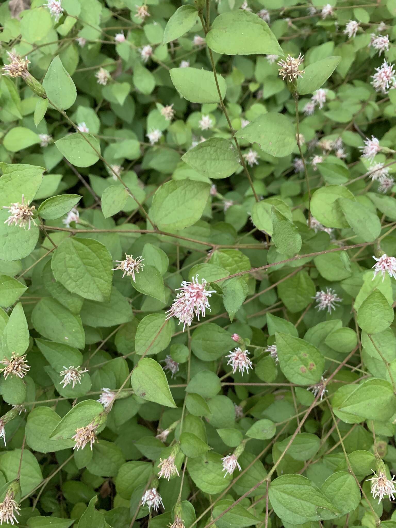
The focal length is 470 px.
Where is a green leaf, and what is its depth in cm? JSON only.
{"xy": [242, 35], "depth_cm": 16.7}
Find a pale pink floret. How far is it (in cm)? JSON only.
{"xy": [190, 301], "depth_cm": 19.0}
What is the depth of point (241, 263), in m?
0.241
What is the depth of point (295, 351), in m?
0.218
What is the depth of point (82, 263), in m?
0.213
